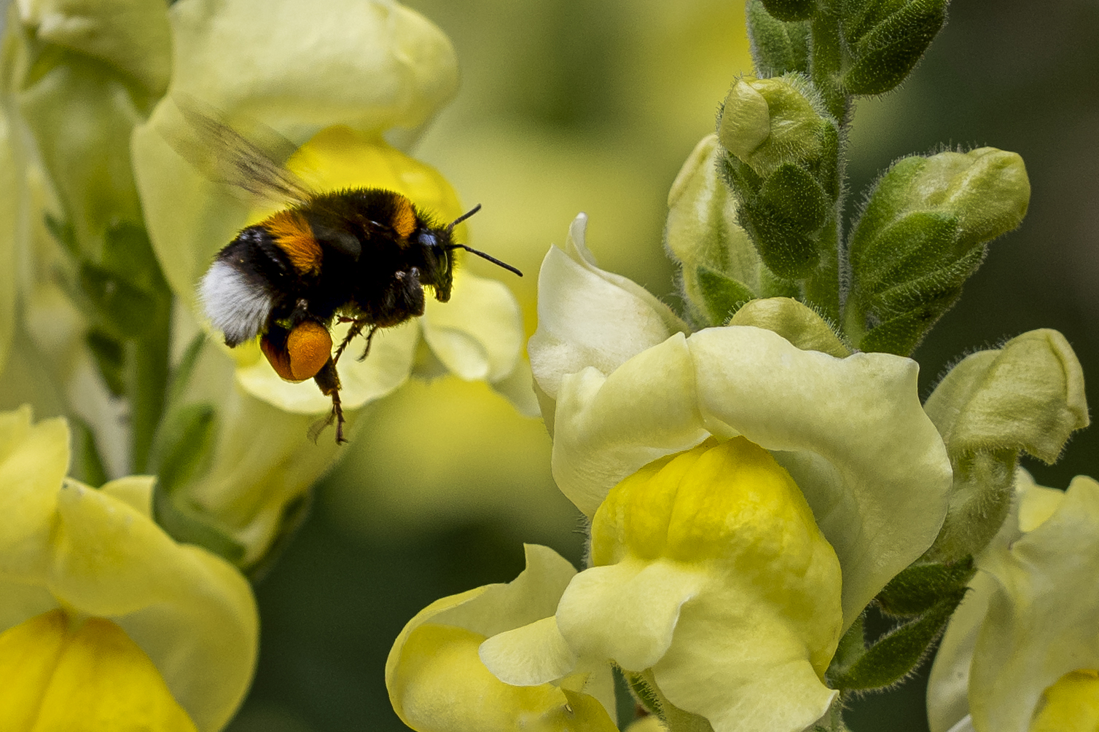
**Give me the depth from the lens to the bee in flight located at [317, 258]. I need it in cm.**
Approximately 14.7 centimetres.

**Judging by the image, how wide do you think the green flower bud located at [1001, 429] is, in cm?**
It's about 0.8 centimetres across.

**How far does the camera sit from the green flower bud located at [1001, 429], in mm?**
126 millimetres.

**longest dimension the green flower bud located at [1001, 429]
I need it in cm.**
Maybe 1.5 centimetres.

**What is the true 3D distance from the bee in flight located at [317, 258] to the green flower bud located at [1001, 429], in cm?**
roughly 5.0 centimetres

